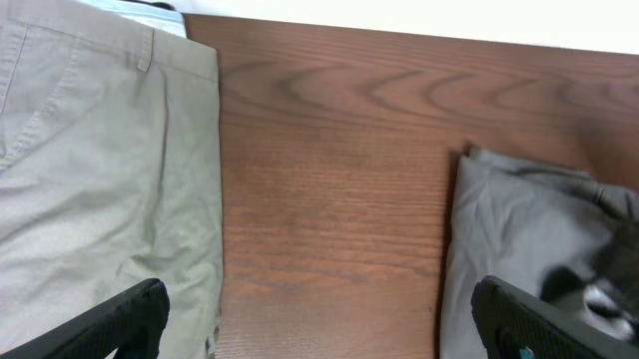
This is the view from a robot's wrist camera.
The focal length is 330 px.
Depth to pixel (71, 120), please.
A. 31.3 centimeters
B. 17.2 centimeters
A.
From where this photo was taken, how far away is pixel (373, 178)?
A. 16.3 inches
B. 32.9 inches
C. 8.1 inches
A.
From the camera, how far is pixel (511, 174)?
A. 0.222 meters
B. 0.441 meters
B.
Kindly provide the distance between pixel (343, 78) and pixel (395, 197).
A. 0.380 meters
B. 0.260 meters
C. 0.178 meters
C.
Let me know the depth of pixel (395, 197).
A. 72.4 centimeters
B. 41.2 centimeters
B.
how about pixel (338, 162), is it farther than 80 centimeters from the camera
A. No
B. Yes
A.
